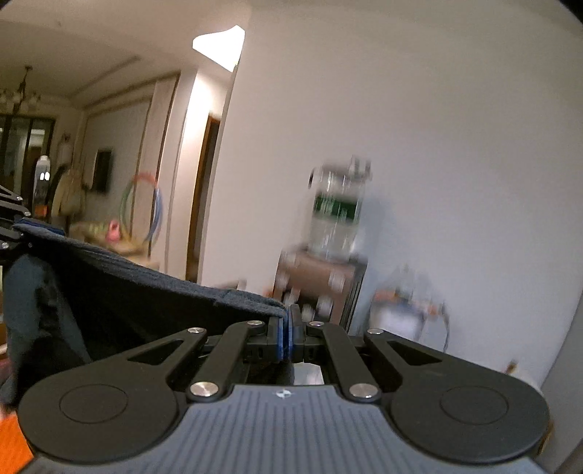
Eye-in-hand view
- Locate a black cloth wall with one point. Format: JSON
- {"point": null}
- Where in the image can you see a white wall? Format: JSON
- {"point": [437, 146]}
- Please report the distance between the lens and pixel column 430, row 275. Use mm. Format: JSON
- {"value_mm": 909}
